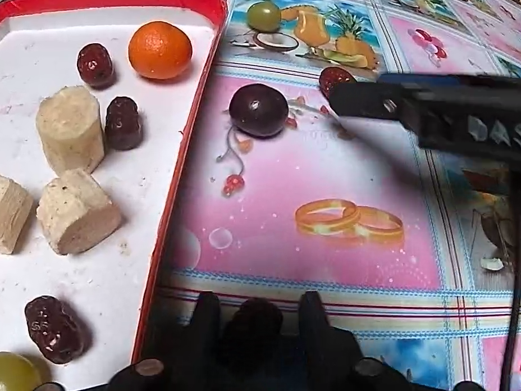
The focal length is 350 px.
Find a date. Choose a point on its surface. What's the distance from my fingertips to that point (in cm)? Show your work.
Where the fingertips would meet: pixel (256, 302), depth ≈ 13.1 cm
Date: pixel (252, 322), depth ≈ 12.2 cm
Forward = object depth - fingertip depth = 12.2 - 13.1 = -0.9 cm
Right of the fingertips ≈ -0.2 cm
Down from the fingertips ≈ 0.5 cm
Total distance = √(forward² + right² + down²) = √((-0.9)² + (-0.2)² + 0.5²) = 1.0 cm
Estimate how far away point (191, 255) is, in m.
0.140
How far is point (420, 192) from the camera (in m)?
0.174
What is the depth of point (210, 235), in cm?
14.5
